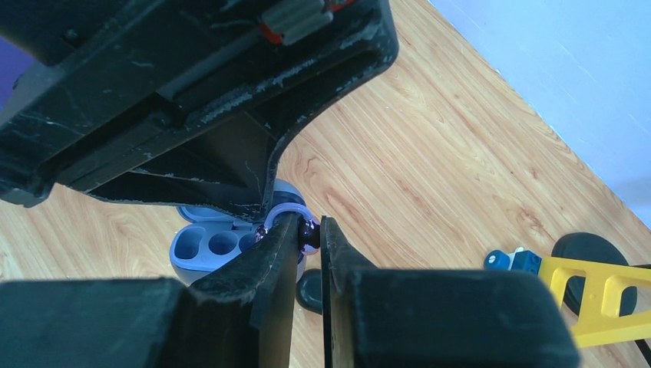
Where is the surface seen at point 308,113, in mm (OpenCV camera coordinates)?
(-3, -15, 74)

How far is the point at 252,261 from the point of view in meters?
0.090

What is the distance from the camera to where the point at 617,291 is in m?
0.266

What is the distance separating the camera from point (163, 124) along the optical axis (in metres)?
0.073

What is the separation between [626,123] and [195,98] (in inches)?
21.31

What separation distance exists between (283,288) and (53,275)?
0.965 feet

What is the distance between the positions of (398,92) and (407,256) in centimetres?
21.8

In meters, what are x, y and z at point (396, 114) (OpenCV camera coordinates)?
(0.097, -0.088, 0.429)

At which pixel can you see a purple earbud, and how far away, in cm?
[309,231], 14.0 cm

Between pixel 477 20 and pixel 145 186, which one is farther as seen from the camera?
pixel 477 20

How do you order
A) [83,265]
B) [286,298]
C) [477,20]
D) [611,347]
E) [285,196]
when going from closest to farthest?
[286,298] < [285,196] < [83,265] < [611,347] < [477,20]

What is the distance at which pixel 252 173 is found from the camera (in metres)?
0.121

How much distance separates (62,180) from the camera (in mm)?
88

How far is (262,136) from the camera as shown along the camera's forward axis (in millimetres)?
102

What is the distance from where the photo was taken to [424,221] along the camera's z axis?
38.4 cm

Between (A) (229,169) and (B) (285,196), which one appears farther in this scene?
(B) (285,196)

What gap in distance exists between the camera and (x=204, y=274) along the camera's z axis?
0.489 feet

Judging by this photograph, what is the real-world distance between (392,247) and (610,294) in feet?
0.610

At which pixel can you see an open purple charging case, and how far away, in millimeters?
[200,246], 152 millimeters
